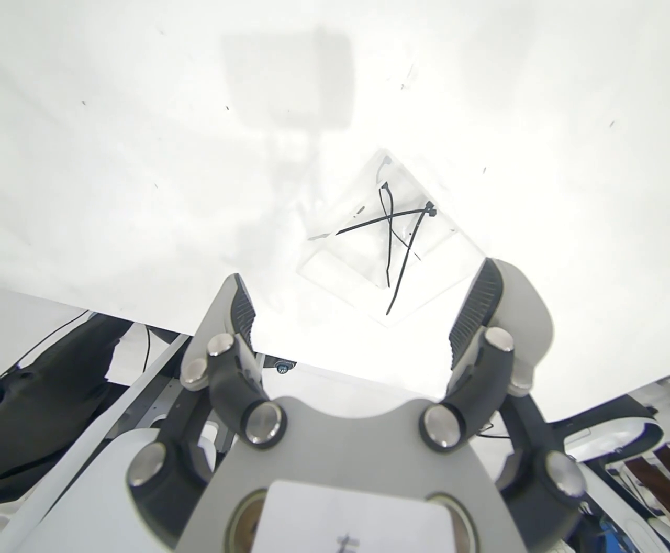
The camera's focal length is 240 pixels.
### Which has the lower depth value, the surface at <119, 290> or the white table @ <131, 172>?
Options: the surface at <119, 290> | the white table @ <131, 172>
the white table @ <131, 172>

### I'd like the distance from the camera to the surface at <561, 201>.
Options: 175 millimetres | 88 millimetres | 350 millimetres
175 millimetres

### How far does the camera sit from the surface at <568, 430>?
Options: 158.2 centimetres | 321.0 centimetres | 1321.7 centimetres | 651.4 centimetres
158.2 centimetres

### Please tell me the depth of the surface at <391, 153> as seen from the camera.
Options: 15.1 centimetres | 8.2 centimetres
15.1 centimetres

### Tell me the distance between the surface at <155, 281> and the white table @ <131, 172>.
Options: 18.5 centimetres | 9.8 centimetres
9.8 centimetres

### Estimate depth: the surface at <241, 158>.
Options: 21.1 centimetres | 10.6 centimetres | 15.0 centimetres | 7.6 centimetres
15.0 centimetres

